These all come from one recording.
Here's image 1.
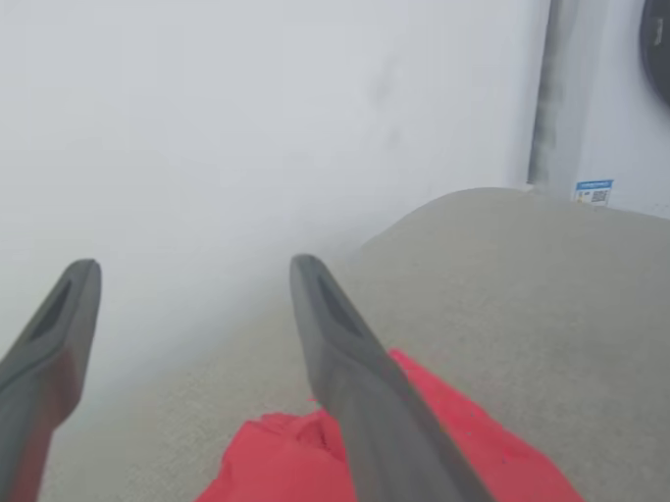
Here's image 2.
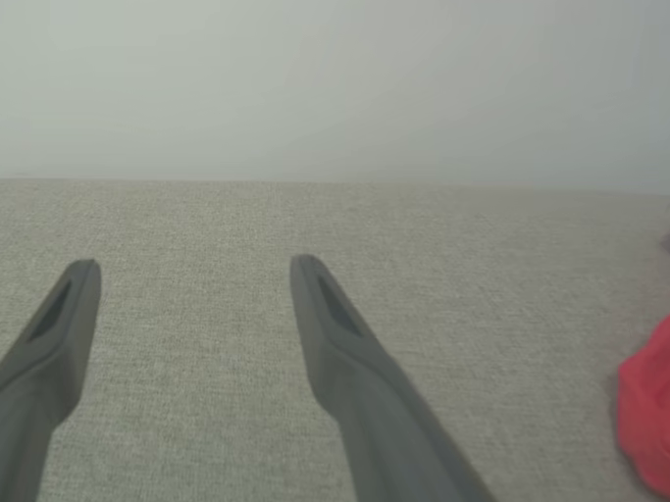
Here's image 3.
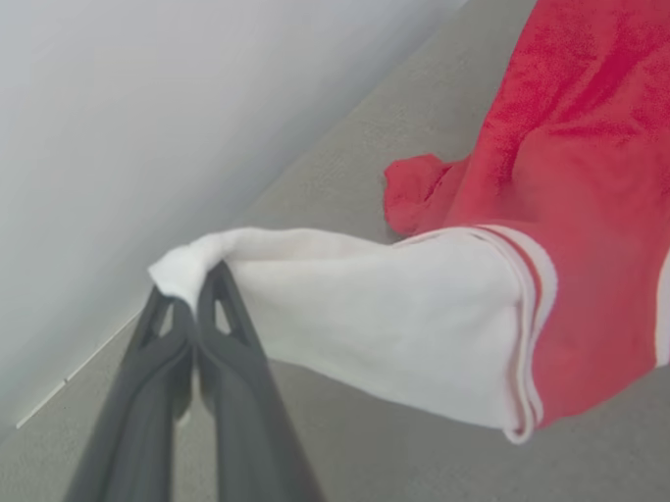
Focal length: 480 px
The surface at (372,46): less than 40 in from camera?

yes

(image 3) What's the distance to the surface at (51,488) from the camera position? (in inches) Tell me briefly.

About 13.3 in from the camera.

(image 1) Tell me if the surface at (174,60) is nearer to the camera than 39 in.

yes

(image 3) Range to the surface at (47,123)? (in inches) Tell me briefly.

15.4 in or so.

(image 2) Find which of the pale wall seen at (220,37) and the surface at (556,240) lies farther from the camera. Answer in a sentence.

The pale wall seen at (220,37) is more distant.

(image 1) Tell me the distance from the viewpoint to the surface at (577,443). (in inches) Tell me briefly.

Around 13.6 in.

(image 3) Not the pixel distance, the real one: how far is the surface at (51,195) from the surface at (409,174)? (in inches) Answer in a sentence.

I get 13.7 in.

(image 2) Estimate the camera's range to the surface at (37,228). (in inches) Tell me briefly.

Close to 11.1 in.

